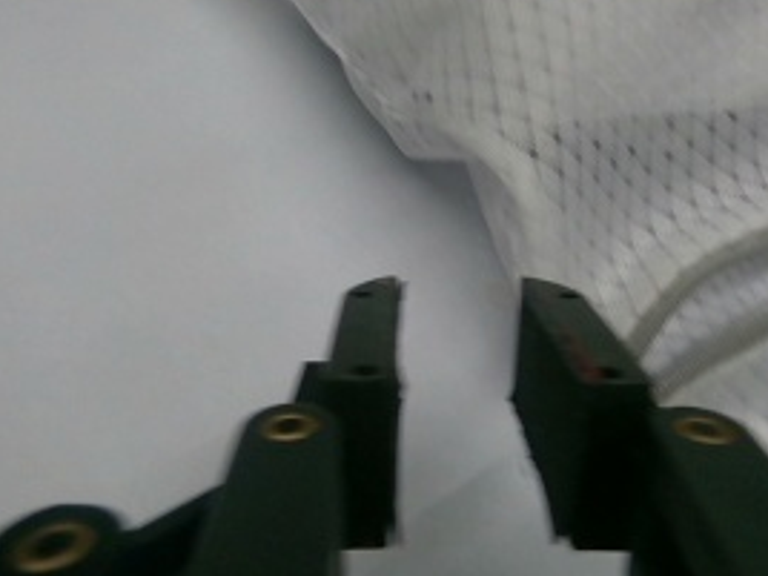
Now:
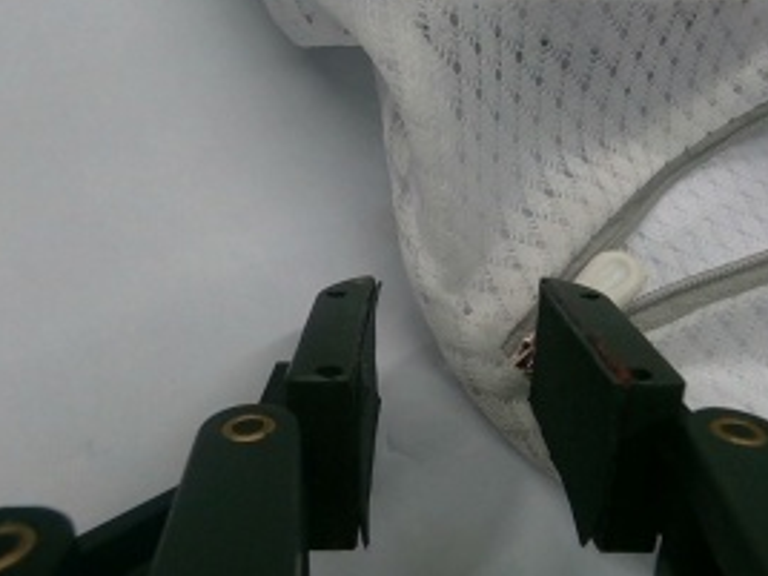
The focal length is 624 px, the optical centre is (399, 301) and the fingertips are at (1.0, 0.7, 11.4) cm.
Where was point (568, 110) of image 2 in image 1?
[655, 205]
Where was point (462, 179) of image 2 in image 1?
[564, 259]
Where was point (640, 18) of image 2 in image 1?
[702, 130]
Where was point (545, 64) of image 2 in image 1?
[632, 168]
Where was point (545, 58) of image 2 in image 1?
[632, 164]
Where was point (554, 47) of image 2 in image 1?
[638, 154]
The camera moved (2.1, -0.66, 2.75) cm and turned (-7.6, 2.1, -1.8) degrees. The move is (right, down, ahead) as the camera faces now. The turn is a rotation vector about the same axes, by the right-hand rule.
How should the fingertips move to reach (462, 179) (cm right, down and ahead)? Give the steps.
In image 1: (564, 259)
Lens distortion: small
With the camera's turn undone = (564, 259) rotated by (7.6, -2.1, 1.8) degrees = (545, 180)
Shift in x = 545 - 462 = 83 px
Pixels from centre = 545 - 399 = 146 px
Depth = (focal length * move right - pixels from centre * move ahead) / shift = (624 * 2.1 - 146 * 2.75) / 83 = (1310.4 - 401.5) / 83 = 908.9 / 83 = 11.0 cm
Right of the camera = (x - centre x) * depth / focal length = (462 - 399) * 11.0 / 624 = 1.1 cm
Down from the camera = (y - centre y) * depth / focal length = (179 - 301) * 11.0 / 624 = -2.2 cm
From the fingertips = (right, down, depth) - fingertips = (1.1, -2.2, 11.0) - (1.0, 0.7, 11.4) = (0.1, -2.9, -0.4) cm
Between the fingers? no
